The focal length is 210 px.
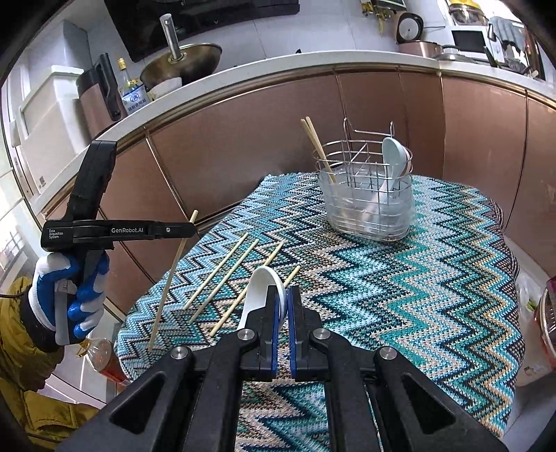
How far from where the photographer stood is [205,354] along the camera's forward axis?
0.205 feet

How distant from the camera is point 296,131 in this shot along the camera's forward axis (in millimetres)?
571

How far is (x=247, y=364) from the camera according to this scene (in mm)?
62

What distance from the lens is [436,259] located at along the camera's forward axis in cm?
24.6

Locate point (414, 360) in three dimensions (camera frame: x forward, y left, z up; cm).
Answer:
(16.3, -13.6, -12.8)

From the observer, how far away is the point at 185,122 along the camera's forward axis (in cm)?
45.8

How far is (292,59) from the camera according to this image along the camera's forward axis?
436 mm

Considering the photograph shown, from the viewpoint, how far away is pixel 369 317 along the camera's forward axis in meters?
0.222

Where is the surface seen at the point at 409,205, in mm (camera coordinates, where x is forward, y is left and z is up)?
(262, -178, 44)

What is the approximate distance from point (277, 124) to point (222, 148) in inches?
6.59

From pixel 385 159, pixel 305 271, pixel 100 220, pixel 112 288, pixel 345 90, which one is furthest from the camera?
pixel 112 288

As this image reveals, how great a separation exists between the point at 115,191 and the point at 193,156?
0.263 metres

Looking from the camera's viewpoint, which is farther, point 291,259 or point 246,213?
point 246,213

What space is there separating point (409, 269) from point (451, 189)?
25.8 centimetres

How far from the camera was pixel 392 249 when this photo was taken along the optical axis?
289mm

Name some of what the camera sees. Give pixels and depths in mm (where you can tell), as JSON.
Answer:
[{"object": "wire caddy", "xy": [368, 205]}, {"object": "white spoon", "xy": [261, 289]}, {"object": "pale spoon", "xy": [394, 156], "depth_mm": 231}]

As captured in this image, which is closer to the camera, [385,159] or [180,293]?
[385,159]

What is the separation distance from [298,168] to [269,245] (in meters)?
0.352
